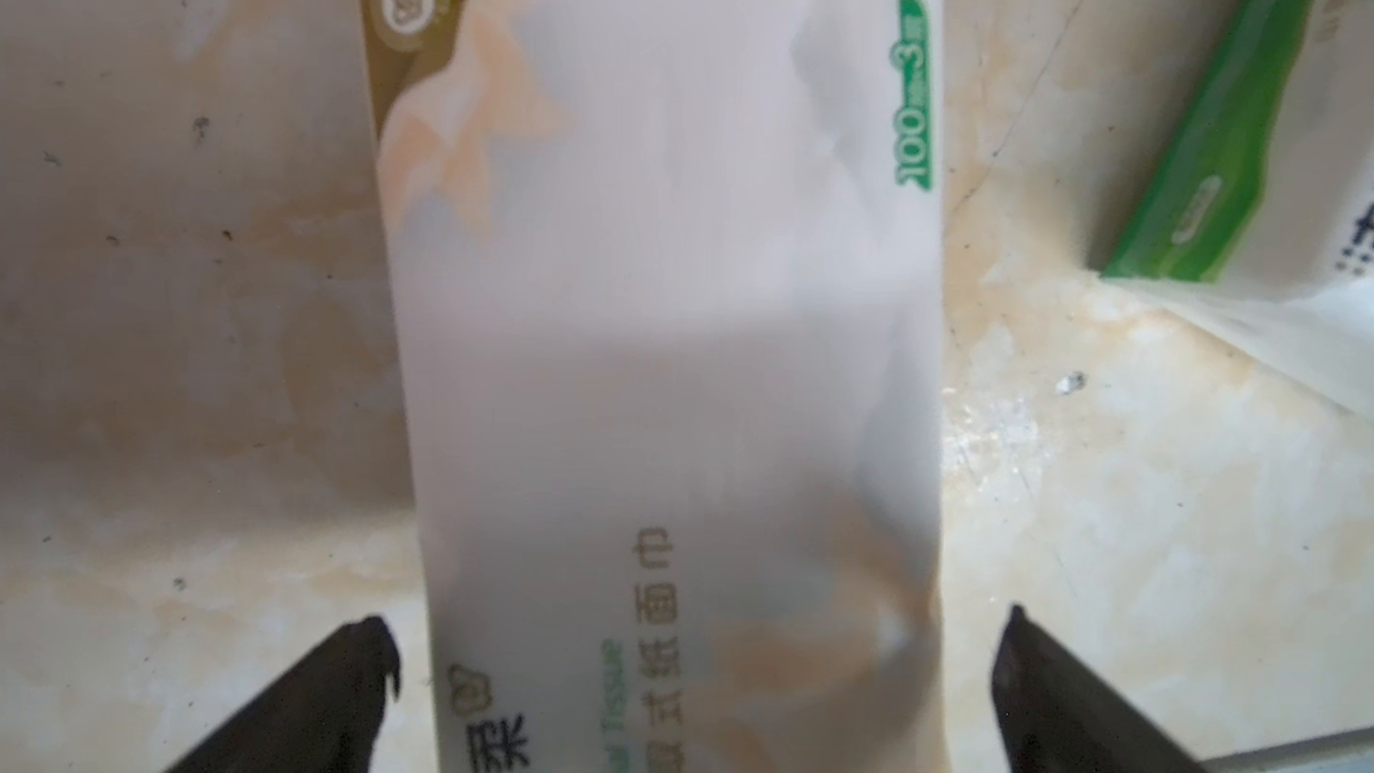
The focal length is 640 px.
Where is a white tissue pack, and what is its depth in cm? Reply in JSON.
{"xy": [669, 343], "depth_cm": 9.3}
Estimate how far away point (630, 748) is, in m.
0.097
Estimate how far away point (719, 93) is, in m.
0.090
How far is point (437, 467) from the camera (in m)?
0.093
